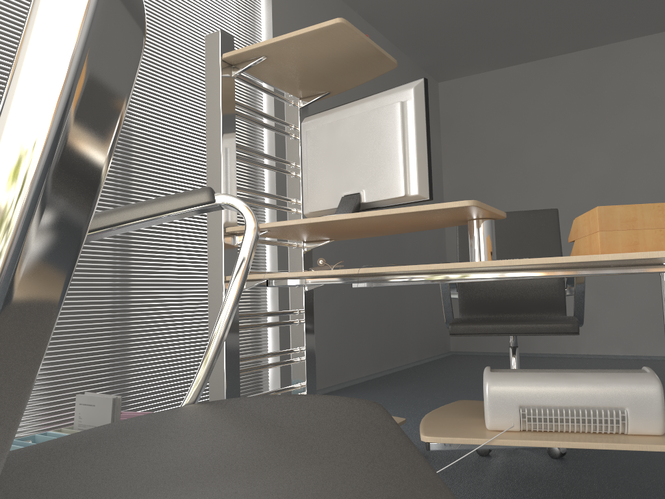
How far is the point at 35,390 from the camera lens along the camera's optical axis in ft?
7.43

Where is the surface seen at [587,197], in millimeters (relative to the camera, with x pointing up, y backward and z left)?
(499, -5568, -2464)

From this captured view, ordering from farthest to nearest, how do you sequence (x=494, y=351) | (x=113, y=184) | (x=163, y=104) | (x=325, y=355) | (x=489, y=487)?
(x=494, y=351), (x=325, y=355), (x=163, y=104), (x=113, y=184), (x=489, y=487)

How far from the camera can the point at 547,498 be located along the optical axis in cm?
181

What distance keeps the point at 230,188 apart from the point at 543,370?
3.69ft

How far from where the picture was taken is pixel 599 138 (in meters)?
5.54

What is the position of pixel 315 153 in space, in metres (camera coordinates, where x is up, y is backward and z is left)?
(0.33, -1.99, 0.06)

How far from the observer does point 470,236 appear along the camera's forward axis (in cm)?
175

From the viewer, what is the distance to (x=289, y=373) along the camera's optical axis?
11.9 ft

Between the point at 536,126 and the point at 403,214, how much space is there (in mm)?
4797

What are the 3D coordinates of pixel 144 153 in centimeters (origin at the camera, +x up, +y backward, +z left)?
(47, -282, 92)

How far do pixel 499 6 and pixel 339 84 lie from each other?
3188 millimetres

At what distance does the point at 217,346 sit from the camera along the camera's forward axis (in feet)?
2.15

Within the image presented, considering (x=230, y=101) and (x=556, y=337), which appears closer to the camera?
(x=230, y=101)

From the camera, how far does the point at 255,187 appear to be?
11.7 ft

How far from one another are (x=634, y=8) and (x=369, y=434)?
5502mm

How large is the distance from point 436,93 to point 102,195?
456 centimetres

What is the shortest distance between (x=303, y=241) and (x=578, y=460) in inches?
53.1

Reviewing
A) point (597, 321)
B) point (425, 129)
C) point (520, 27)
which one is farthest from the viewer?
point (597, 321)

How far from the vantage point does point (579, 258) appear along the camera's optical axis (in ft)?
4.35

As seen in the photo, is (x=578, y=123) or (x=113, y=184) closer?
(x=113, y=184)

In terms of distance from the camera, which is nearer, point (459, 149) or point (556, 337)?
point (556, 337)

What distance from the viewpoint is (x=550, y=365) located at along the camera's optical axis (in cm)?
500
